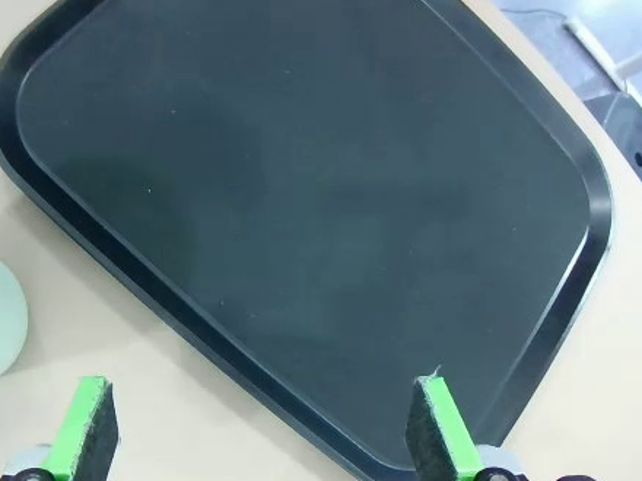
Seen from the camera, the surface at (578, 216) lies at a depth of 13 inches.
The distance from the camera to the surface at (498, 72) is 13 inches.
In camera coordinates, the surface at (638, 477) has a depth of 13 inches.
